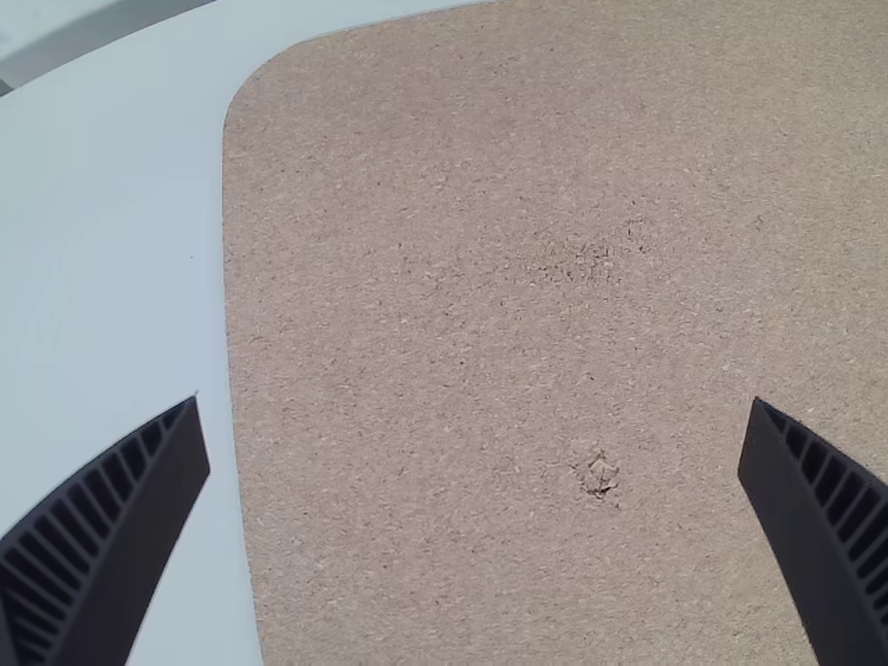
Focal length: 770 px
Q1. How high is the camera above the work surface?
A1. ~9.6 inches

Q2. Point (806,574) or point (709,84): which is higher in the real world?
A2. point (806,574)

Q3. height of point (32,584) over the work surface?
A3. ~6.7 inches

